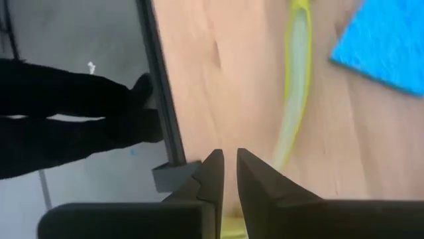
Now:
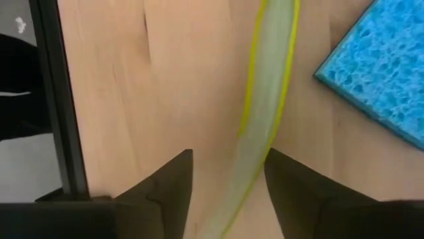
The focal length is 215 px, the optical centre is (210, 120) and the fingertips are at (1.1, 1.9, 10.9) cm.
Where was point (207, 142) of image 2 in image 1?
[261, 116]
